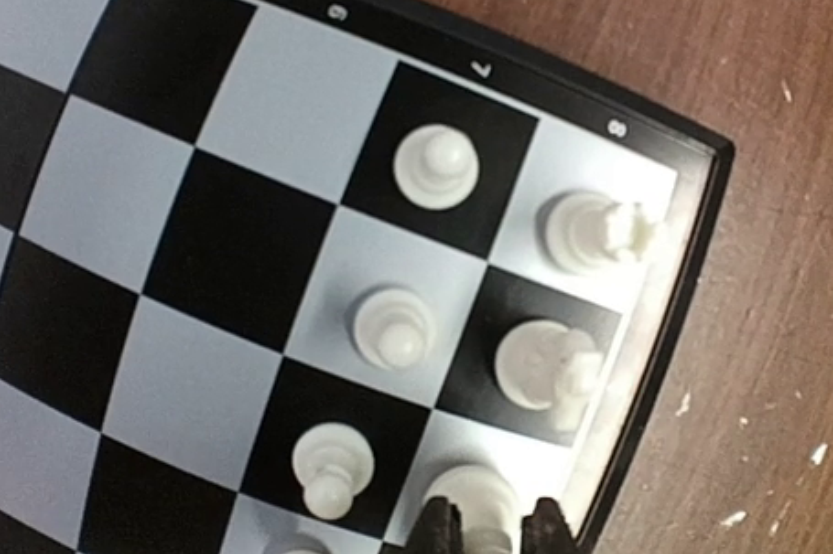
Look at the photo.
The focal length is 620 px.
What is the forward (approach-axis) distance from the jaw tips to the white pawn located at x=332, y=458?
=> 0.017 meters
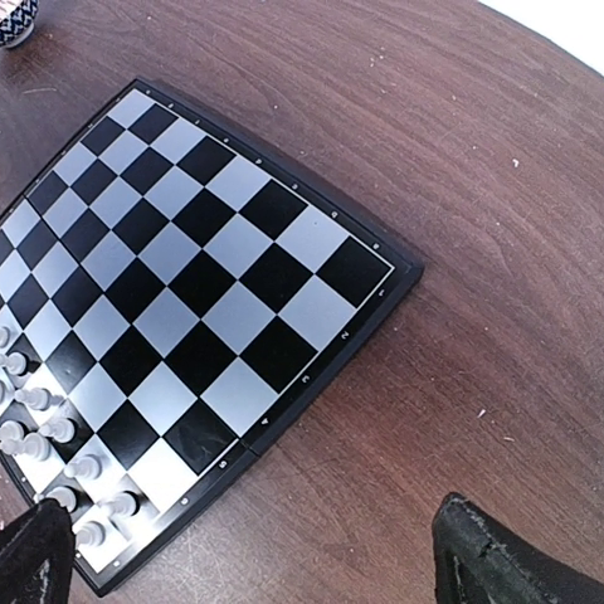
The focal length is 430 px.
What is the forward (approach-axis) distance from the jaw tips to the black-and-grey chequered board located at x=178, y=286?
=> 0.176 meters
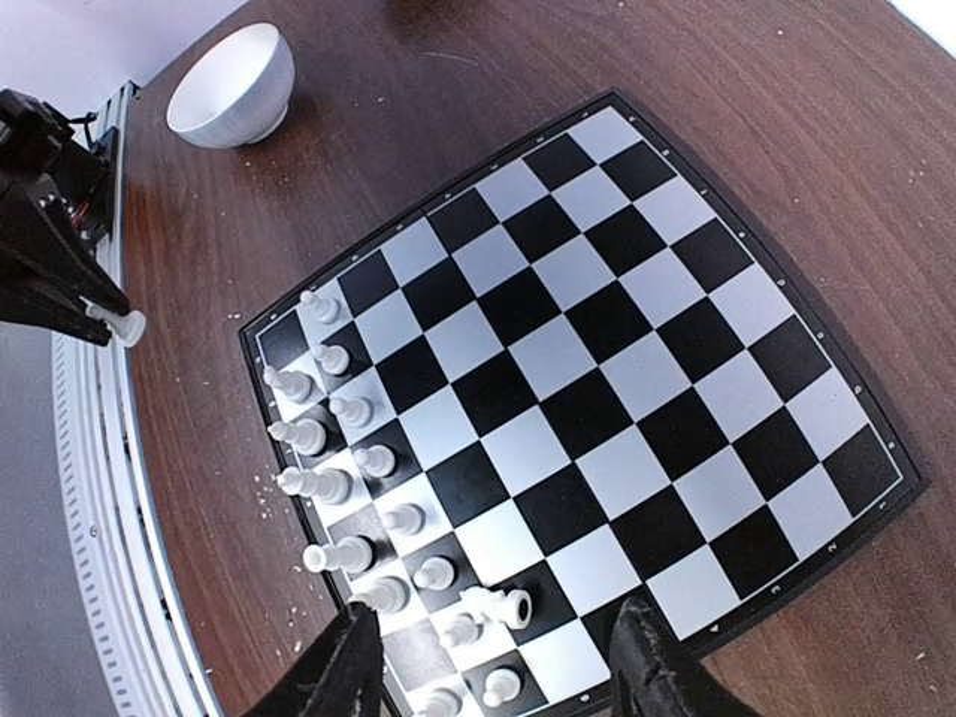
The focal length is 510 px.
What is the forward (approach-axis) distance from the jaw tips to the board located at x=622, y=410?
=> 0.131 meters
